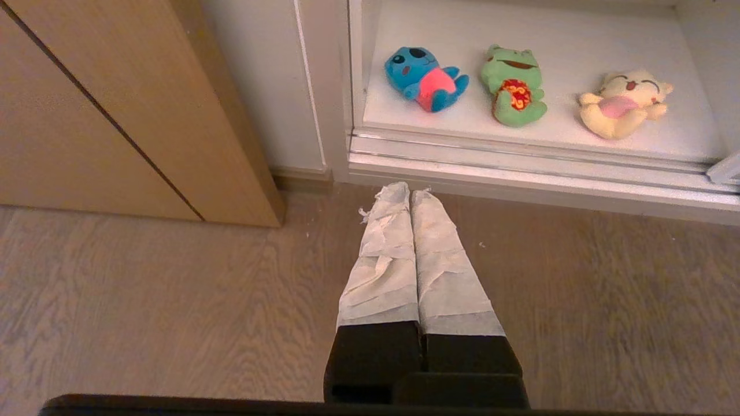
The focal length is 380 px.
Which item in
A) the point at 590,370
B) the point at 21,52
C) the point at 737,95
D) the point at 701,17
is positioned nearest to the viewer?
the point at 21,52

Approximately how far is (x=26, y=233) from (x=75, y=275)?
0.517 ft

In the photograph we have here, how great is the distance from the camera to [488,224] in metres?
0.82

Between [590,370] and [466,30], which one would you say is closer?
[590,370]

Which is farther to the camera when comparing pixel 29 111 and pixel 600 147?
pixel 600 147

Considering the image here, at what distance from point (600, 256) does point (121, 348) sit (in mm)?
969

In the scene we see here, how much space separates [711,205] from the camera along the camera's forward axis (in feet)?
2.55

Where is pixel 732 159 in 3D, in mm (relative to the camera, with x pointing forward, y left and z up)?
(737, -722, 109)

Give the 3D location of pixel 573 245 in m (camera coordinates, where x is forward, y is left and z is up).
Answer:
(0.800, -0.437, -0.068)

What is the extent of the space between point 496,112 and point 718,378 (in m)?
0.65

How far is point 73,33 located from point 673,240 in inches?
42.33

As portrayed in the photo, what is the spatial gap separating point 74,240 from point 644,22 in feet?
4.89

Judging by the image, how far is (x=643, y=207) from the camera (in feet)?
2.67

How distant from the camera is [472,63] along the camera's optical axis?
903 mm

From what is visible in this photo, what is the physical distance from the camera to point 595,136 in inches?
32.19

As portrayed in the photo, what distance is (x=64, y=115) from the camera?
471 mm

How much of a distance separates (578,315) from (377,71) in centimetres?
68.5

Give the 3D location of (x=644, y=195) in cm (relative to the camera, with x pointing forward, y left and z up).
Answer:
(77.3, -57.4, 3.9)

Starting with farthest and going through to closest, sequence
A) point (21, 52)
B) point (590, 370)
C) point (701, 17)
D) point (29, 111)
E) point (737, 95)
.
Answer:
point (701, 17) → point (737, 95) → point (590, 370) → point (29, 111) → point (21, 52)

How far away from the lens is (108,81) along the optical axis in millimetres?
408

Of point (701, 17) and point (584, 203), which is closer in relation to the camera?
point (584, 203)

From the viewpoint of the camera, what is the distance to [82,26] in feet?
1.13

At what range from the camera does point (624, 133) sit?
766 mm
